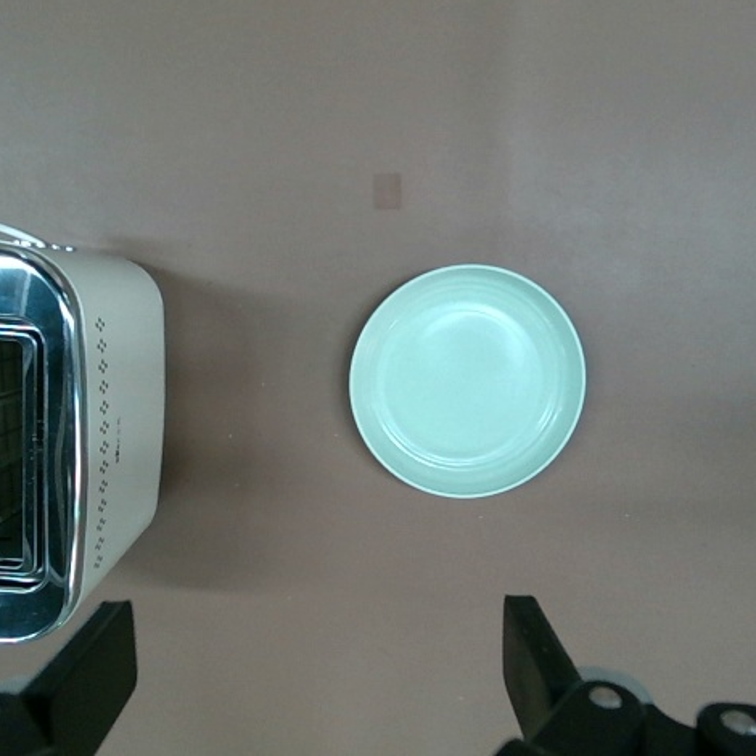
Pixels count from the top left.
To align with the gripper, the pale mint-green plate seen at column 470, row 365 must be shifted in the image frame to the left.
Moving the toaster over to the pale mint-green plate seen at column 470, row 365 requires a horizontal shift in the frame to the right.
toward the toaster, the camera-relative depth direction for the pale mint-green plate seen at column 470, row 365: closer
The vertical direction in the image that takes the gripper away from the pale mint-green plate seen at column 470, row 365 is down.
